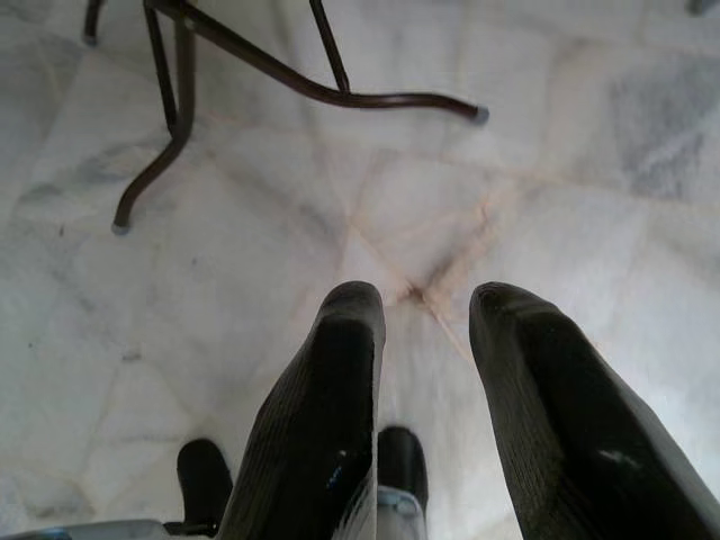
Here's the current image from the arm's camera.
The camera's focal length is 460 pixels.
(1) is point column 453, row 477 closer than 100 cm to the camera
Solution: Yes.
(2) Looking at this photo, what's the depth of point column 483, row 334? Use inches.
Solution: 3.7 in.
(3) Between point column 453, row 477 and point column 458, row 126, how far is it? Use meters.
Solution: 0.531 m.
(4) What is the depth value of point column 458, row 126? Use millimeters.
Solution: 744 mm.
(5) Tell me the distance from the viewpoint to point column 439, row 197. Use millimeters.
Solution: 715 mm.
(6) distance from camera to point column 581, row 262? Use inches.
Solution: 25.9 in.
